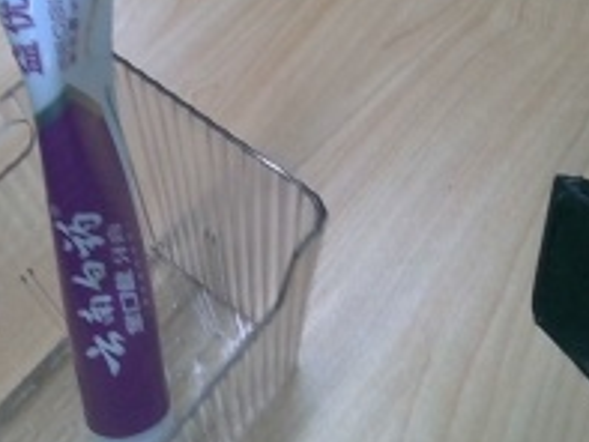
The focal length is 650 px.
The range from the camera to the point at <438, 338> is 25.4 cm.
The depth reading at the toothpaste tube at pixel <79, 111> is 14.9 cm.
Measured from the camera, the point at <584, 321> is 9.5 cm away.
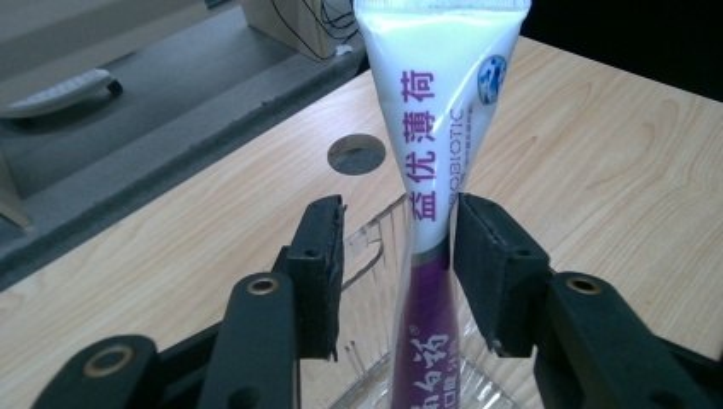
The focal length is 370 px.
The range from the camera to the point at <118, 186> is 117.3 cm.
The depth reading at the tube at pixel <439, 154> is 8.4 cm.
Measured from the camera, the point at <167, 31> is 109.6 cm away.
